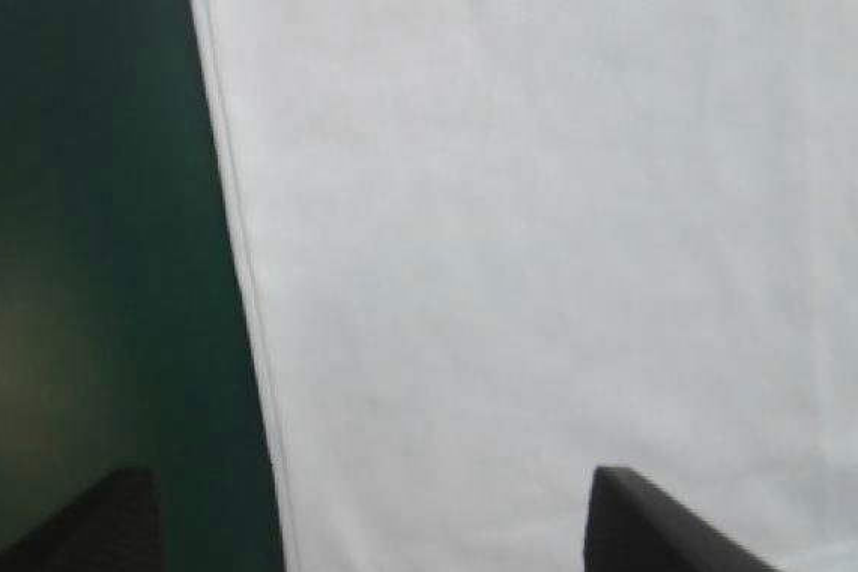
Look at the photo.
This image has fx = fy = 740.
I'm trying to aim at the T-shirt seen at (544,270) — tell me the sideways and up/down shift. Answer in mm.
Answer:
Go 49 mm right and 11 mm up.
